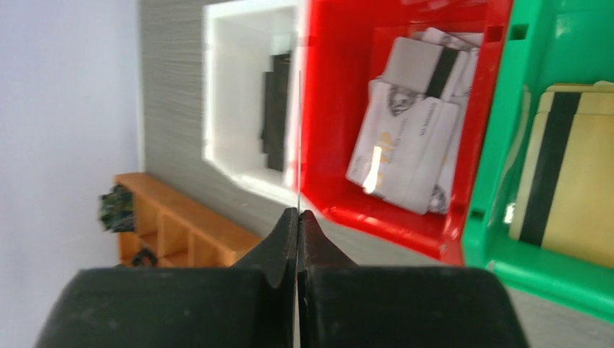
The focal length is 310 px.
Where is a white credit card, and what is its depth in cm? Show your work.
Position in the image: (425, 67)
Edges: (390, 55), (459, 78)
Size in pixels = √((459 - 390)² + (78 - 55)²) = 73 px
Real size ≈ 5.4 cm
Distance = focal length · real size / size in pixels = 310 · 5.4 / 73 = 22.9 cm
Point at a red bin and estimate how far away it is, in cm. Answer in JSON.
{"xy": [357, 27], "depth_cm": 23.5}
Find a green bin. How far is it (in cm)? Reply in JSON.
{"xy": [559, 43], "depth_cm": 18.9}
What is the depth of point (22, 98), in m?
0.499
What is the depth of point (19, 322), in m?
0.582
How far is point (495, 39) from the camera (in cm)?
14.7
